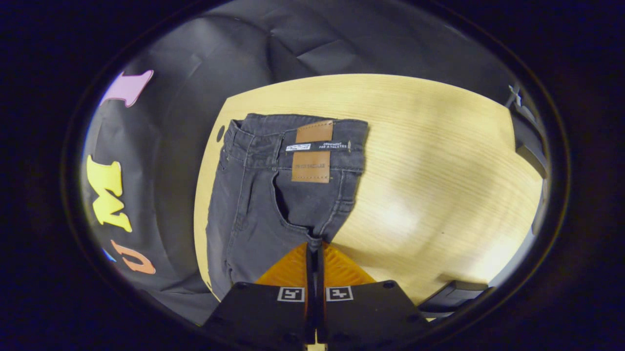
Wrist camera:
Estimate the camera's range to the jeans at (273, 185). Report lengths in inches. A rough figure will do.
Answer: 7 in
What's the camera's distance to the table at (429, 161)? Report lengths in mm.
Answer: 105 mm
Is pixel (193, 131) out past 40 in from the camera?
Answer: No
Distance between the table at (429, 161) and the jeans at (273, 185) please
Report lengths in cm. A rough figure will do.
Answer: 17 cm
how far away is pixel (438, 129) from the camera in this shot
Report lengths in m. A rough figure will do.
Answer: 0.10 m
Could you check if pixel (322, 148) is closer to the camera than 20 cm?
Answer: Yes
